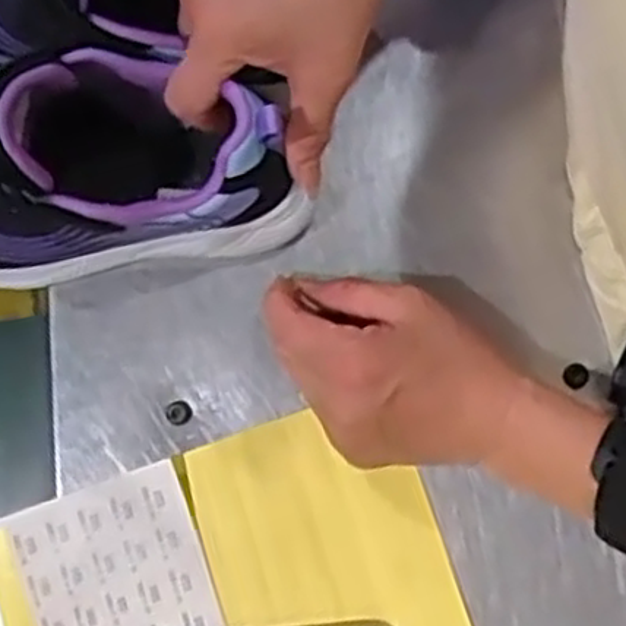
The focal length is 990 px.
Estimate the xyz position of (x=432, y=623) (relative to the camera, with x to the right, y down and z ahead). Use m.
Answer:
(0.055, 0.139, 0.457)

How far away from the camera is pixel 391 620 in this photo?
0.46 meters

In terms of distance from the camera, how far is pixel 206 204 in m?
0.42

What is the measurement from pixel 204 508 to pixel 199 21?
21.9 cm

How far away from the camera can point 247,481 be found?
46.9 centimetres

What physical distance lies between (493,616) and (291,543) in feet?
0.32

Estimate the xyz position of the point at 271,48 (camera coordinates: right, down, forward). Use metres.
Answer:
(-0.016, -0.105, 0.390)

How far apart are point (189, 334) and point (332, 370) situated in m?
0.10

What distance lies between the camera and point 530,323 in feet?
1.59

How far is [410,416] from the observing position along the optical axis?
417 millimetres

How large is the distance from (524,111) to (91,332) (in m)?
0.24

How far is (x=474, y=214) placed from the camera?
49.0 centimetres

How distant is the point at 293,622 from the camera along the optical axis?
0.46 m

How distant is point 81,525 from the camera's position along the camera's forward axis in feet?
1.54

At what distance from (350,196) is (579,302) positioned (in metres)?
0.12

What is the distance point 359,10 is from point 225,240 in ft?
0.41

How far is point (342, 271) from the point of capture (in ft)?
1.59

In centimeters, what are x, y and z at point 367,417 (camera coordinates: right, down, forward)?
(2.3, 4.3, 41.7)
